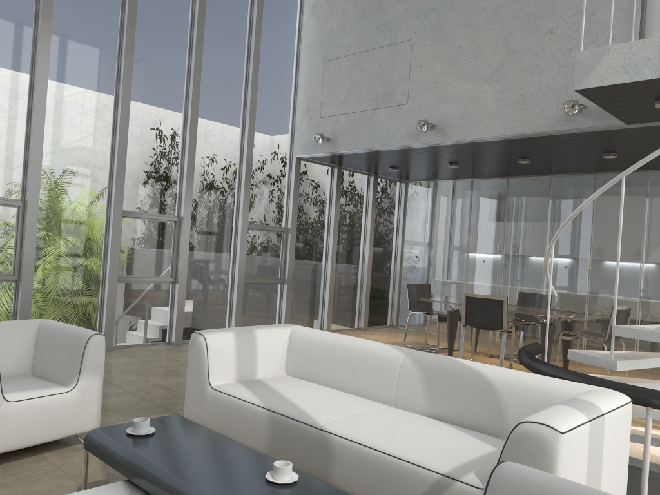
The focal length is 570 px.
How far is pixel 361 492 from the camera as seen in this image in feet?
9.26

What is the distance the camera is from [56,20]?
240 inches

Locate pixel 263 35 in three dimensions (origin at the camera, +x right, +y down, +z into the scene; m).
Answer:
(-0.95, -3.01, 8.11)

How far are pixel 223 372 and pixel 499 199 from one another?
6519mm

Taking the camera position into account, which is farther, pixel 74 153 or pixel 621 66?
pixel 74 153

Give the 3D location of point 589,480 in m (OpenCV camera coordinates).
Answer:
(1.09, 0.98, 2.41)

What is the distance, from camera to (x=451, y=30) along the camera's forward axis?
22.1 feet

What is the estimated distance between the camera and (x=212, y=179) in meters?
7.60

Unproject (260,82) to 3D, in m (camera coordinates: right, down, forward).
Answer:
(-0.98, -2.35, 8.12)

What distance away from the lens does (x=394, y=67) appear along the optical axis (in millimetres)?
7303

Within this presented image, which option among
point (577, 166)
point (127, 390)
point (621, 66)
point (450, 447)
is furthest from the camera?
point (577, 166)

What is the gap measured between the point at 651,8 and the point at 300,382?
4.70 m

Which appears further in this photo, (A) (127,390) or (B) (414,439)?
(A) (127,390)

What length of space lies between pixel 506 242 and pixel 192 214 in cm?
487

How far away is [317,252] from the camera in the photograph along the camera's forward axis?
9.08m

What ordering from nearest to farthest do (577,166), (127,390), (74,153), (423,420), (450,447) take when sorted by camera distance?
(450,447) → (423,420) → (127,390) → (74,153) → (577,166)

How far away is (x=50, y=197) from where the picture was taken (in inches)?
242

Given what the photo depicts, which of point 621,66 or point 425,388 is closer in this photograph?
point 425,388

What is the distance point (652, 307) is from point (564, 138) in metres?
3.01

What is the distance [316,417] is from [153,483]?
3.72ft

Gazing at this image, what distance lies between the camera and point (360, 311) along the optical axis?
9862mm

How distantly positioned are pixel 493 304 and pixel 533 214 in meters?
2.59

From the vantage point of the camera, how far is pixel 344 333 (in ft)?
30.5
